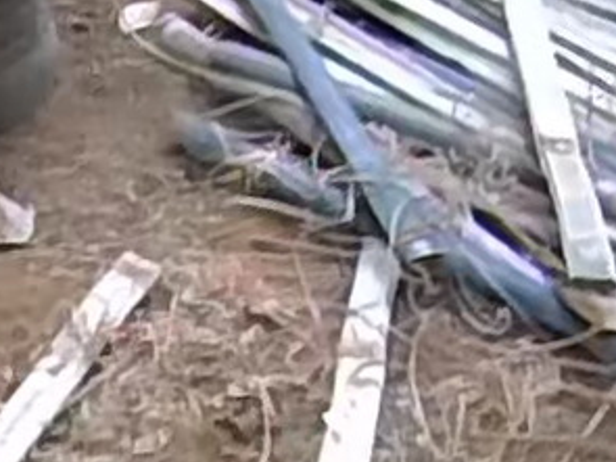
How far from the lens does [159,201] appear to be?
1.310 meters

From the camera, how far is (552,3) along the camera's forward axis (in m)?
1.480

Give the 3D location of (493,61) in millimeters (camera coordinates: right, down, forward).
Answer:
(168, -154, 1395)

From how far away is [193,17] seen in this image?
153.7 centimetres

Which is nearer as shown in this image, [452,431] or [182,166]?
[452,431]

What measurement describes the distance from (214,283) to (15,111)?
293 millimetres

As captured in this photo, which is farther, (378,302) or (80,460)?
(378,302)

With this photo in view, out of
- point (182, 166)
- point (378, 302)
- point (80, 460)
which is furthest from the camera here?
point (182, 166)

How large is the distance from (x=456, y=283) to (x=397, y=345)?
70 millimetres

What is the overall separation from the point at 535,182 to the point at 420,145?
11.2cm

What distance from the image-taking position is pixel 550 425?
108.5cm

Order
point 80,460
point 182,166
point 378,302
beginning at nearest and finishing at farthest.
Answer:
point 80,460 < point 378,302 < point 182,166

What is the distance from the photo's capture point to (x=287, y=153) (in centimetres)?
132.5

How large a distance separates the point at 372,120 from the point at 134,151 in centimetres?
21.5

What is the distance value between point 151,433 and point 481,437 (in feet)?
0.767

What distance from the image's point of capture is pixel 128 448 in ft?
3.543

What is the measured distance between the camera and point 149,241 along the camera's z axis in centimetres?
126.2

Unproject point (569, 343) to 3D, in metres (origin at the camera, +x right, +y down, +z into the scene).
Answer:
(0.191, 0.083, 1.127)

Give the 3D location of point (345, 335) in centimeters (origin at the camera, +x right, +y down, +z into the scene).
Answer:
(2.8, 7.8, 114.1)

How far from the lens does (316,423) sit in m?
1.087

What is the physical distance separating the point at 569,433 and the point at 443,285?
158 mm

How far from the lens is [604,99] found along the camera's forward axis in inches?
53.51
